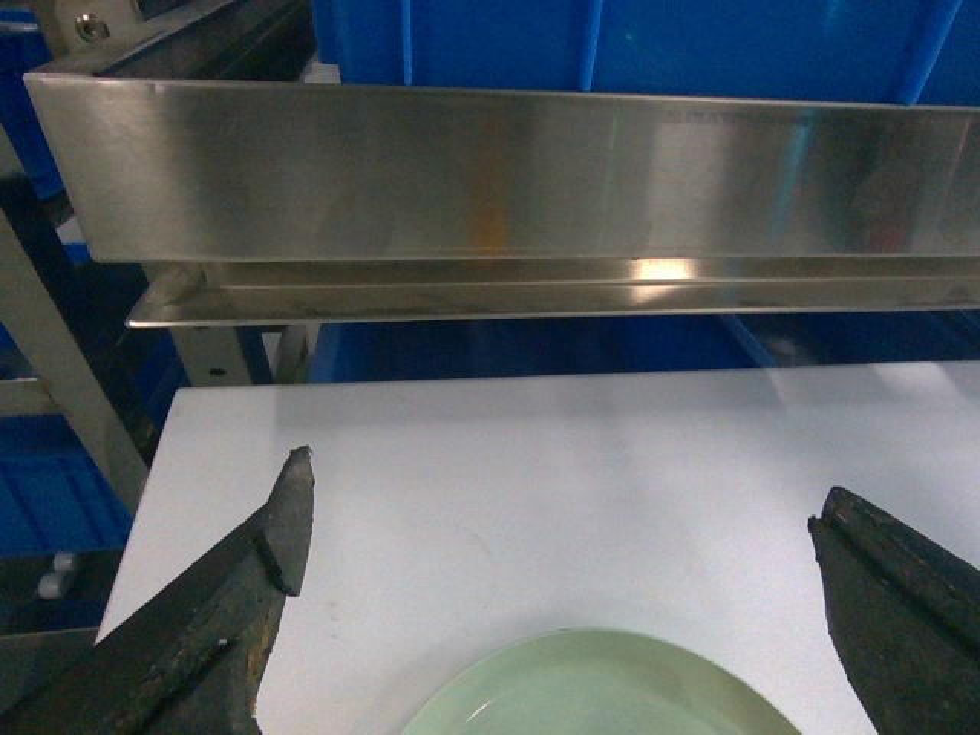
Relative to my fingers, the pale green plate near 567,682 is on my right.
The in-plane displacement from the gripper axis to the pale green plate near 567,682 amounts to 0.7 inches right and 6.3 inches down.
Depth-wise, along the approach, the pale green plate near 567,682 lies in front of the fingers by 3.1 inches.
